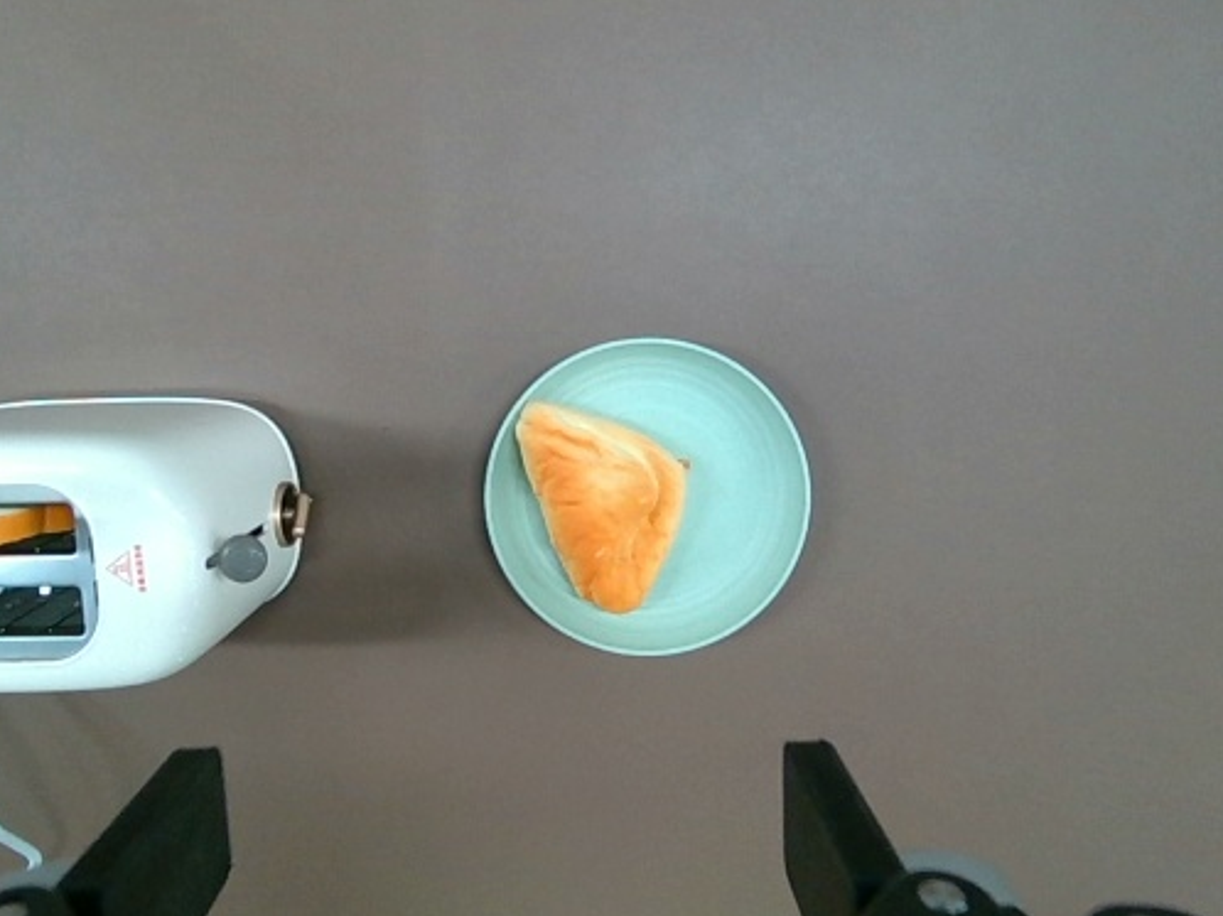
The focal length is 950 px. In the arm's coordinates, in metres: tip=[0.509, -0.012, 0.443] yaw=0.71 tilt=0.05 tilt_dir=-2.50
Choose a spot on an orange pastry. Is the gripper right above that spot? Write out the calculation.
Orange pastry: at (605, 502)
Spot straight below the gripper: (598, 411)
Offset right in the picture ≈ 0.004 m
Offset up in the picture ≈ -0.049 m
Picture right, in the arm's axes = (cos(yaw), sin(yaw)) = (cos(0.71), sin(0.71)) = (0.758, 0.652)
Picture up, in the arm's axes = (-sin(yaw), cos(yaw)) = (-0.652, 0.758)
Move = offset right × picture right + offset up × picture up = 0.004 × (0.758, 0.652) + (-0.049) × (-0.652, 0.758) = (0.035, -0.035) m
Target = tip + move = (0.509, -0.012) + (0.035, -0.035) = (0.544, -0.047) m
Distance to move = √(0.035² + (-0.035)²) = 0.049 m
Lined up (within 0.02 m)? 0.049 ≥ 0.02, so no
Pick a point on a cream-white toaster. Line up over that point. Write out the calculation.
Cream-white toaster: at (25, 543)
Spot straight below the gripper: (598, 411)
Offset right in the picture ≈ -0.284 m
Offset up in the picture ≈ -0.046 m
Picture right, in the arm's axes = (cos(yaw), sin(yaw)) = (cos(0.71), sin(0.71)) = (0.758, 0.652)
Picture up, in the arm's axes = (-sin(yaw), cos(yaw)) = (-0.652, 0.758)
Move = offset right × picture right + offset up × picture up = -0.284 × (0.758, 0.652) + (-0.046) × (-0.652, 0.758) = (-0.185, -0.220) m
Target = tip + move = (0.509, -0.012) + (-0.185, -0.220) = (0.324, -0.232) m
Distance to move = √((-0.185)² + (-0.220)²) = 0.287 m
Lined up before moving (within 0.02 m)? 0.287 ≥ 0.02, so no
